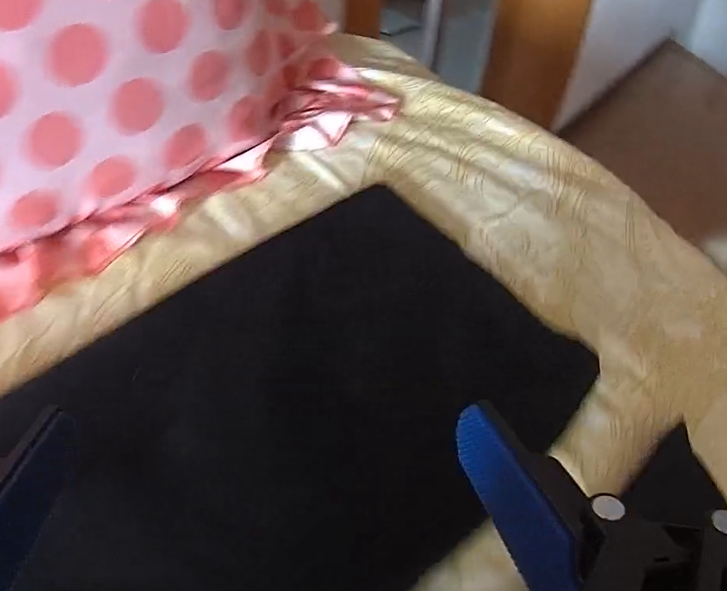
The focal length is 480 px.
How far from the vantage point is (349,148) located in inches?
11.94

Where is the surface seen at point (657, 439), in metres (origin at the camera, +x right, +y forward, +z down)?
(0.160, 0.213, 0.076)

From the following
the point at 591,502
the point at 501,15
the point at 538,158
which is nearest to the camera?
the point at 591,502

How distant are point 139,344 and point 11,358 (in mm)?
72

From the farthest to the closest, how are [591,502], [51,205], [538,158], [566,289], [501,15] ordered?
[501,15]
[538,158]
[566,289]
[51,205]
[591,502]

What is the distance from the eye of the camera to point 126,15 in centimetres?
16.8

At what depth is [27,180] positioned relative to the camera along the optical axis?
0.18m

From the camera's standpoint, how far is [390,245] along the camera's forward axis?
258 mm

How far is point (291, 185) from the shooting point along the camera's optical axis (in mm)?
278

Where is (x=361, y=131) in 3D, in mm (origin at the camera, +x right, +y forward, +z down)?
(1, 315, -111)

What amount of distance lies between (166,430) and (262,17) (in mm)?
225

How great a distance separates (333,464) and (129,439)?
0.282 feet

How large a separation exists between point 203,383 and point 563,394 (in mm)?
171

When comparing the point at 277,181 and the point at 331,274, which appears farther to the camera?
the point at 277,181

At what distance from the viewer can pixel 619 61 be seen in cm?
173.1

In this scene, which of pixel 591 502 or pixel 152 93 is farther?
pixel 152 93

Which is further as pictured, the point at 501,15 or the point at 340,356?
the point at 501,15

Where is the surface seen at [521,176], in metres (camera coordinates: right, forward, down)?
(0.110, 0.308, -0.078)

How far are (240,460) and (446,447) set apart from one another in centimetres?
8.7

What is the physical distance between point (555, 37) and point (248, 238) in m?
1.39

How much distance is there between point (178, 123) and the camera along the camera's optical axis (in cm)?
22.2

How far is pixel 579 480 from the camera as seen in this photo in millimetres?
197

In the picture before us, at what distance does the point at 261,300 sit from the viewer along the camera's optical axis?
0.23 m
